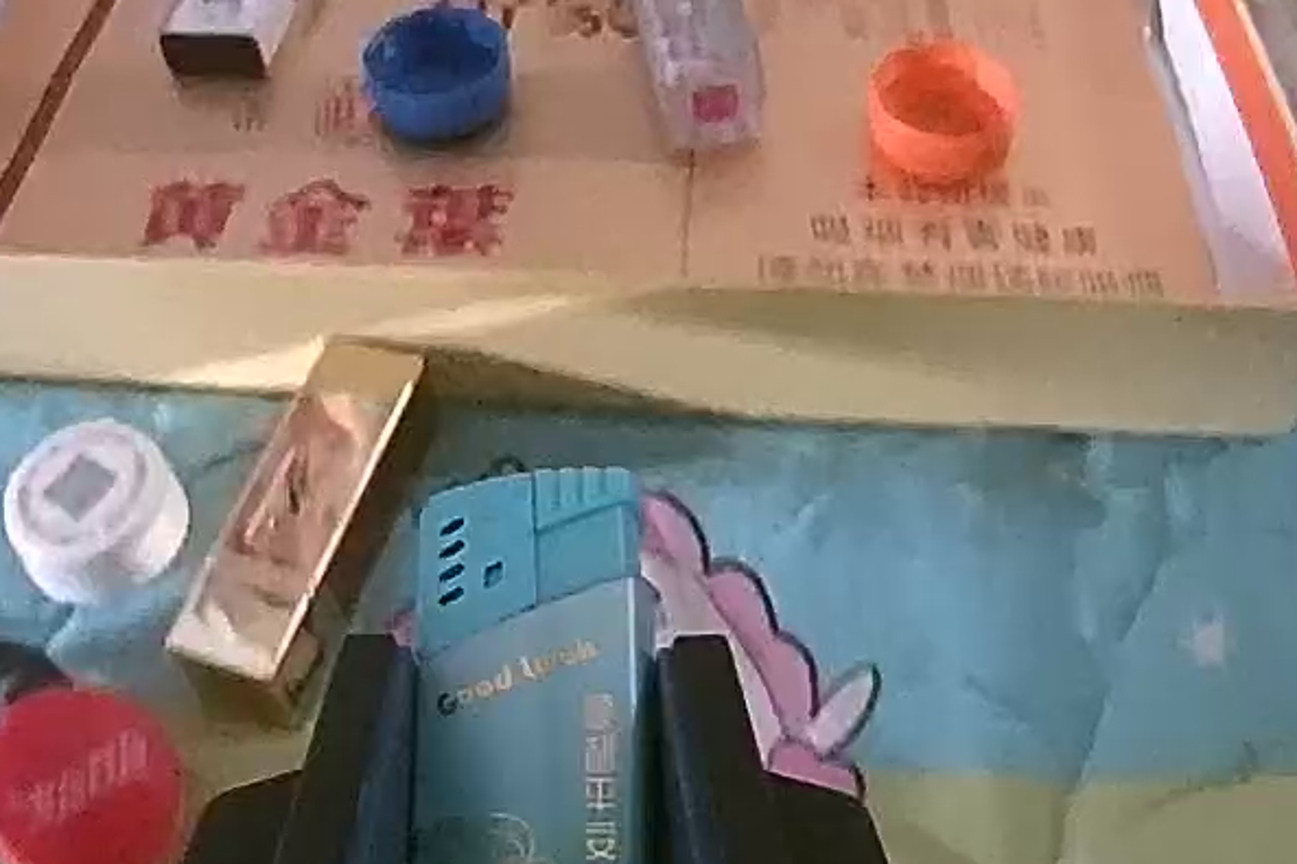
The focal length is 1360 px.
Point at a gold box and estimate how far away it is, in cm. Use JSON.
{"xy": [302, 536], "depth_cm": 19.4}
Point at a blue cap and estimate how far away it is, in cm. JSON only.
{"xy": [440, 82], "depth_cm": 28.0}
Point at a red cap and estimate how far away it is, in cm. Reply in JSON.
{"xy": [73, 792], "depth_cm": 16.7}
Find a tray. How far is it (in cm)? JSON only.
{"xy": [550, 340], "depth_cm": 21.2}
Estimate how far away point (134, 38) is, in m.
0.308
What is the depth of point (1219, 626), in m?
0.187
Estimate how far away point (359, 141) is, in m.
0.276
